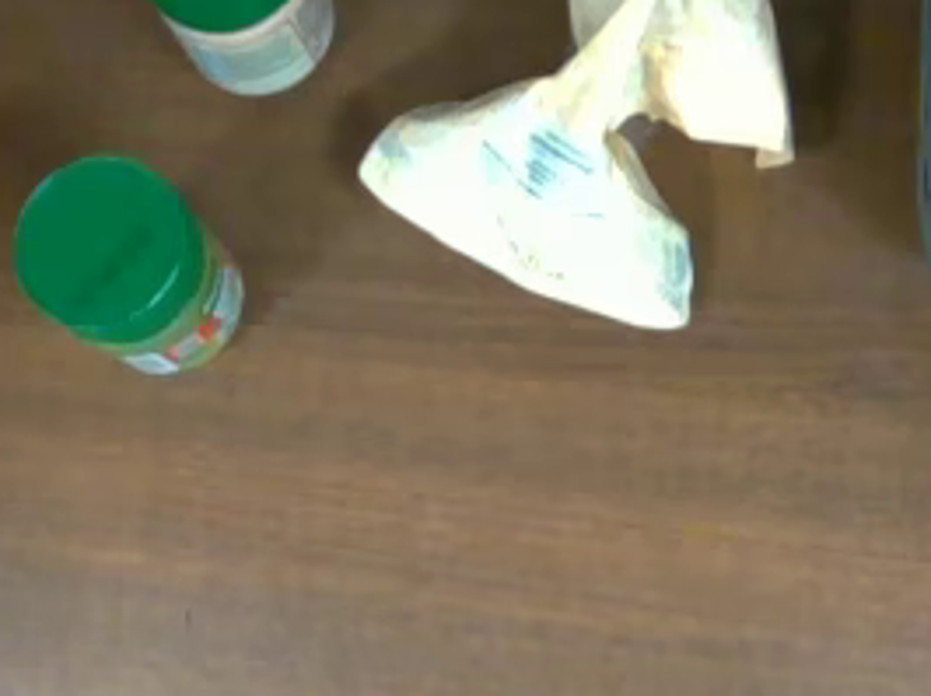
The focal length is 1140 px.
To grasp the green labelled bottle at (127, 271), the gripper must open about 0.059 m.
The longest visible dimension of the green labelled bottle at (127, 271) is 0.096 m.
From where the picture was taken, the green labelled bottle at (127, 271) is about 0.409 m away.
